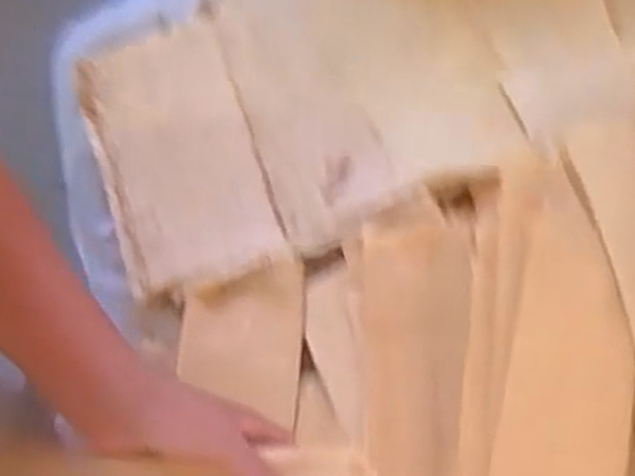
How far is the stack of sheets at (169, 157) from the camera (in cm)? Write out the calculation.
Edge pixels: (132, 38), (216, 285)
Actual size ≈ 25.9 cm
Size in pixels = sqrt((216 - 132)^2 + (285 - 38)^2) = 261 px
Focal length ≈ 820 px
Depth = focal length * actual size / size in pixels = 820 * 25.9 / 261 = 81.4 cm
